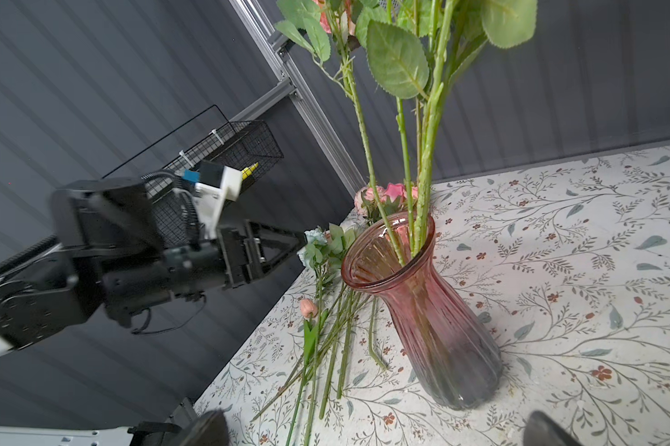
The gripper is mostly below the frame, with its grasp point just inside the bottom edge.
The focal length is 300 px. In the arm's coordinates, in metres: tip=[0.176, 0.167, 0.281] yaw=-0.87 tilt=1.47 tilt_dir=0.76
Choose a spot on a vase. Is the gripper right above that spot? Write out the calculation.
Vase: at (452, 349)
Where the gripper would land: below the picture
Gap right in the picture ≈ -0.004 m
Gap up in the picture ≈ 0.156 m
Picture right, in the arm's axes = (cos(yaw), sin(yaw)) = (cos(-0.87), sin(-0.87)) = (0.645, -0.764)
Picture up, in the arm's axes = (-sin(yaw), cos(yaw)) = (0.764, 0.645)
Move = gap right × picture right + gap up × picture up = -0.004 × (0.645, -0.764) + 0.156 × (0.764, 0.645) = (0.117, 0.104) m
Target = tip + move = (0.176, 0.167) + (0.117, 0.104) = (0.293, 0.271) m
Distance to move = √(0.117² + 0.104²) = 0.157 m
Lined up (within 0.02 m)? 0.157 ≥ 0.02, so no
